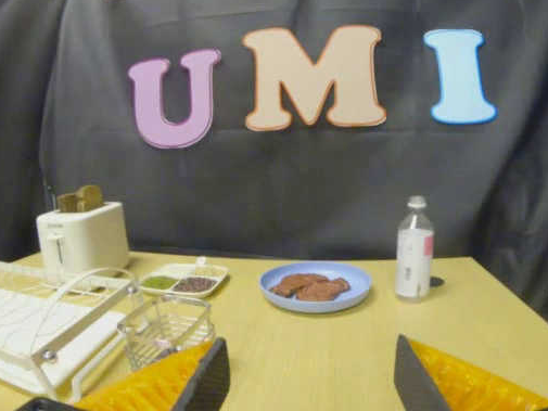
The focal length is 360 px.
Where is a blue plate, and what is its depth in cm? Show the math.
Location: (329, 268)
Opposite edges: (262, 287), (370, 287)
Size in the image = 370 - 262 = 108 px
True size ≈ 19.4 cm
Depth = focal length · true size / size in the image = 360 · 19.4 / 108 = 64.7 cm
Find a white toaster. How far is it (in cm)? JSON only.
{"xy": [83, 239], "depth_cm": 52.6}
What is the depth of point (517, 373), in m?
0.332
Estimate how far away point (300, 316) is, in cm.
52.4
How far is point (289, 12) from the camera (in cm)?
80.1
